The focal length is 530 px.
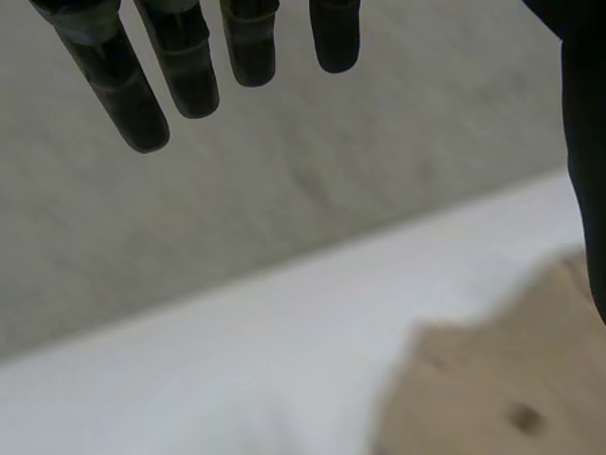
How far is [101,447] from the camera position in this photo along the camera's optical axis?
49.3 centimetres

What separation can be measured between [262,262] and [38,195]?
27.9 centimetres

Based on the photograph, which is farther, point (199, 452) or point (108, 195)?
point (108, 195)

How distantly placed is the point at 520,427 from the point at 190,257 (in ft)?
1.495

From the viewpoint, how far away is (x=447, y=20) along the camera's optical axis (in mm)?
739

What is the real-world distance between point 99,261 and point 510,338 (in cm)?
49.4

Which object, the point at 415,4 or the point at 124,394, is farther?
the point at 415,4

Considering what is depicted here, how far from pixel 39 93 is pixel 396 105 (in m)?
0.437

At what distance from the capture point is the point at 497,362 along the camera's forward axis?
0.486 meters

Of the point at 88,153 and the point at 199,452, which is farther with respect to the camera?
the point at 88,153

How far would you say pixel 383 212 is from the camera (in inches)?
30.48

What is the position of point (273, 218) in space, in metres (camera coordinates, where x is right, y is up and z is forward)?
(-0.039, 0.012, 0.729)

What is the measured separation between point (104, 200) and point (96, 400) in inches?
9.36

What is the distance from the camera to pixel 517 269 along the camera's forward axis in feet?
2.032

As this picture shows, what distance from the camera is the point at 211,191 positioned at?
698 millimetres

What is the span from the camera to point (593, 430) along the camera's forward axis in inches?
15.61

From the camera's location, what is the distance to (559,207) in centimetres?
73.6

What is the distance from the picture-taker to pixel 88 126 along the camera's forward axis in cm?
64.4

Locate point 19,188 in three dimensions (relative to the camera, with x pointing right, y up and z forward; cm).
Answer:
(-32.1, 4.3, 63.8)

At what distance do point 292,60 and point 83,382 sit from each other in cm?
45.7

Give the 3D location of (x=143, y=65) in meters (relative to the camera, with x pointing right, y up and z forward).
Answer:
(-0.182, 0.186, 0.646)
